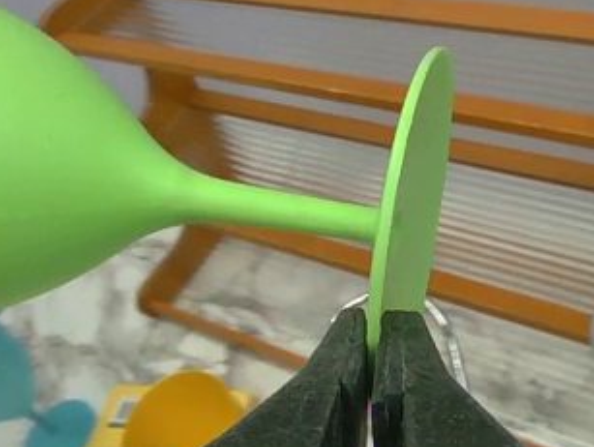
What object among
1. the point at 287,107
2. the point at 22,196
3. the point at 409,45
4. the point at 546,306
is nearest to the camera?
the point at 22,196

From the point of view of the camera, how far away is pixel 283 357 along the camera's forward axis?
0.708m

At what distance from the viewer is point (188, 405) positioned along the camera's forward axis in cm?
56.1

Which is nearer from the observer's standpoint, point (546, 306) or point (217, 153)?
point (546, 306)

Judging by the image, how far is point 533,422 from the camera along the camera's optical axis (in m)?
0.597

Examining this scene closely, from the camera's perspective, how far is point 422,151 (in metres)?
0.153

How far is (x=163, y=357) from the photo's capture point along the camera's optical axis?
2.573 feet

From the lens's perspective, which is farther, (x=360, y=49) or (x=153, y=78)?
(x=153, y=78)

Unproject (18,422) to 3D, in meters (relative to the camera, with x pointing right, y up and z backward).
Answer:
(-0.270, -0.196, -0.794)

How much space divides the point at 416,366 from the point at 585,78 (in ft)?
1.392

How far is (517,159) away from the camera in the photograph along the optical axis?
1.913 feet

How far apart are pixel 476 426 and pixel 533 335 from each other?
0.598 m

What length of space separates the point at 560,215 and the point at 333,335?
2.015ft

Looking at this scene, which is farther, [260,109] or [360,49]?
[260,109]

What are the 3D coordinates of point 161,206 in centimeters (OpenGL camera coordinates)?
(-2.7, 0.4, -16.4)

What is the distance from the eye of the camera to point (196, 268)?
2.765ft

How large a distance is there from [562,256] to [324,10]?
1.010ft

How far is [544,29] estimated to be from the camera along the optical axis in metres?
0.456

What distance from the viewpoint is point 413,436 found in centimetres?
8.4

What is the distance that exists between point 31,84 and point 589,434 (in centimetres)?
53.6

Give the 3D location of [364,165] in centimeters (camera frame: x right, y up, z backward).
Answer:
(7.1, 6.0, -78.5)

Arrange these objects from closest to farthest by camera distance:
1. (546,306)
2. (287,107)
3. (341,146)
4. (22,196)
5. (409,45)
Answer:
(22,196) → (546,306) → (409,45) → (287,107) → (341,146)

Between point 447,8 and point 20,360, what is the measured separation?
454 millimetres
